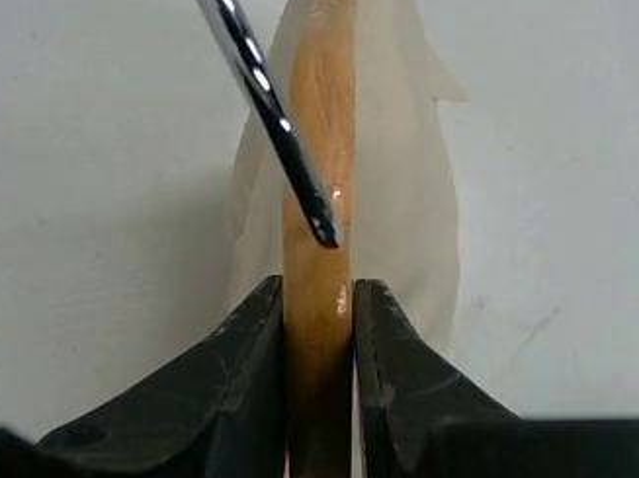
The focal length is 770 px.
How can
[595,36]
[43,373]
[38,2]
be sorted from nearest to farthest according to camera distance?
[43,373] < [38,2] < [595,36]

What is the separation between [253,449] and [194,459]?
22 mm

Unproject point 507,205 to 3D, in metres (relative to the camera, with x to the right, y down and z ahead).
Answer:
(0.148, -0.026, 0.595)

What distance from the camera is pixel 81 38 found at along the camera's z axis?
0.534 m

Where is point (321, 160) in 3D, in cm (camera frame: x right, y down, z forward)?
(0.0, -1.4, 14.0)

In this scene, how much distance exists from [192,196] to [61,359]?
134mm

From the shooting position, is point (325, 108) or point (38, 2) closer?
point (325, 108)

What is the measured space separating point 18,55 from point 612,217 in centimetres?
46.8

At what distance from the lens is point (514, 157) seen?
0.608 m

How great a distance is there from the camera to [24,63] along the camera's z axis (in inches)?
20.46

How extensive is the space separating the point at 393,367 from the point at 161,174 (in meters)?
0.449

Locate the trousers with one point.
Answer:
[411,143]

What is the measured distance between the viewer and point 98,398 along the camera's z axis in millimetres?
484

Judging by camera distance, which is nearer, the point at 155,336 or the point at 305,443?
the point at 305,443

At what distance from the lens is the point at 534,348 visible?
1.876 feet

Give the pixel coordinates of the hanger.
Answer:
(325, 65)

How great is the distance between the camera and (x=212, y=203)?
53.1cm

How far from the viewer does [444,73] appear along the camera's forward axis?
0.601 m

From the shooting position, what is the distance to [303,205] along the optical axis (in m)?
0.133
